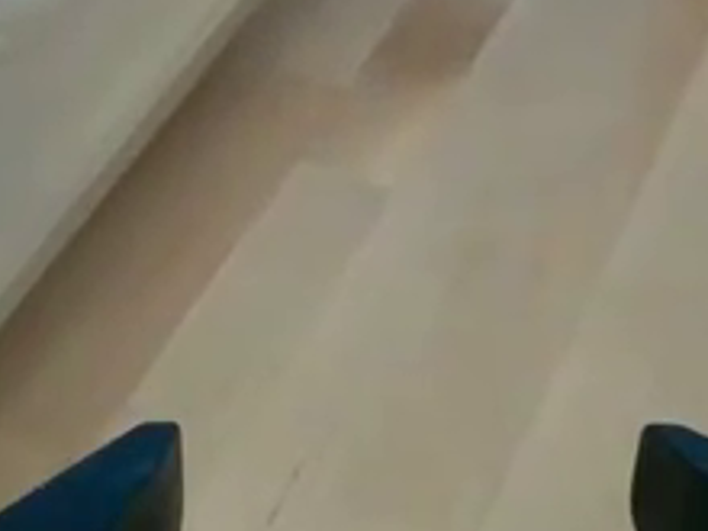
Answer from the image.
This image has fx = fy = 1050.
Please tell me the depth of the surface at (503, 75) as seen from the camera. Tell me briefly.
48.1 centimetres.
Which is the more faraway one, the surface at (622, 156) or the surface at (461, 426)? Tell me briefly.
The surface at (622, 156), I'd say.
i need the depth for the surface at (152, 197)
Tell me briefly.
45.5 centimetres, roughly.
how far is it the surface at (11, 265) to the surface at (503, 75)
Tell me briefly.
That's roughly 23.5 centimetres.
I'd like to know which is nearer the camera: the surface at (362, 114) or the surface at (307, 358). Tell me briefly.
That's the surface at (307, 358).
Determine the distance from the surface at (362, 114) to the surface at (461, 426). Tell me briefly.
That's roughly 16.7 centimetres.
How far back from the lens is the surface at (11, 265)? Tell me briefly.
It's roughly 38.0 centimetres from the lens.
